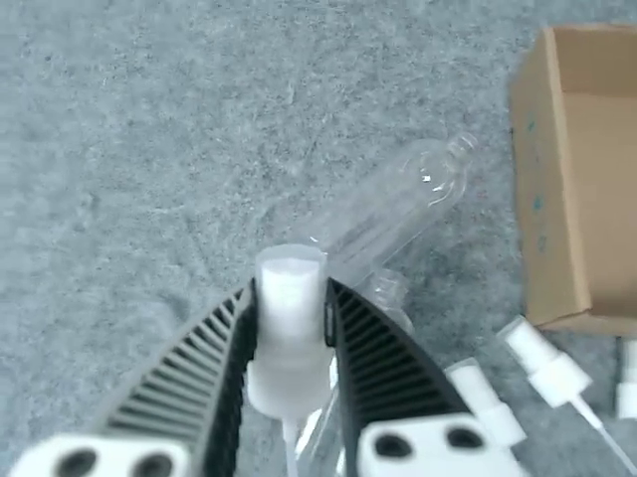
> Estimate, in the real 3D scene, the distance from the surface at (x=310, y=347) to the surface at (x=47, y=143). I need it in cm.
27.0 cm
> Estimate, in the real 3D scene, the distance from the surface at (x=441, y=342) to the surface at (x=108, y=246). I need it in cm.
20.9 cm
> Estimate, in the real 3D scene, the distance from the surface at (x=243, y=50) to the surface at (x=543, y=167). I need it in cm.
21.7 cm
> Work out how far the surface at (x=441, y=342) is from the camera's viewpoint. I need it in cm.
25.1 cm
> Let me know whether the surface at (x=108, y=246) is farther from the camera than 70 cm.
no
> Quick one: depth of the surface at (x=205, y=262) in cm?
27.4 cm
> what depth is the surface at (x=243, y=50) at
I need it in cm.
32.4 cm
